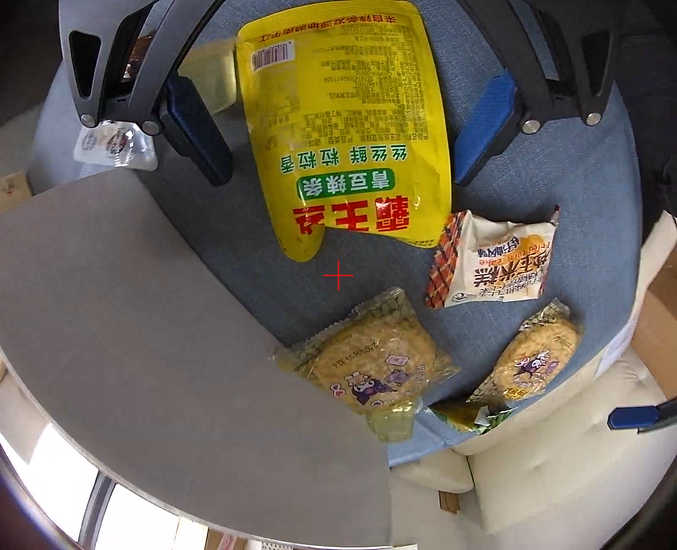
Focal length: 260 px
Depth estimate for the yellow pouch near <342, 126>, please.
It's roughly 9.1 centimeters from the lens.
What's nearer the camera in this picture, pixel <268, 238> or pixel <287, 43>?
Pixel <287, 43> is closer.
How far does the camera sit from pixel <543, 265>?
11.1 centimeters from the camera.
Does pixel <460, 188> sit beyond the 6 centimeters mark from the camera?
Yes.
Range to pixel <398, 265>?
It's about 13.3 centimeters away.
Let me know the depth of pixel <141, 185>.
It's about 11.2 centimeters away.
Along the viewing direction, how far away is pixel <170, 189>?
It's roughly 11.7 centimeters from the lens.
